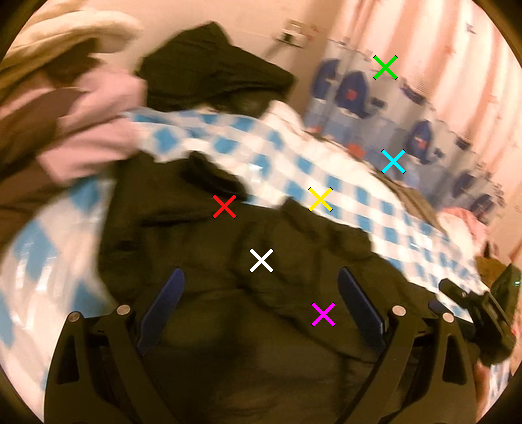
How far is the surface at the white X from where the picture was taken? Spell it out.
ten inches
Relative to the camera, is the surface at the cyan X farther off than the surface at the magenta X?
yes
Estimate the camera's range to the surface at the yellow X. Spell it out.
twenty inches
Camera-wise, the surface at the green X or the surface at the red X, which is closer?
the surface at the red X
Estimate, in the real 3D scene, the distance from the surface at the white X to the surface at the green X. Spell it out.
thirty-seven inches
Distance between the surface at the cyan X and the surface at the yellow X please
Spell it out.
twenty-three inches
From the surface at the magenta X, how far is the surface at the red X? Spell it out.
eight inches
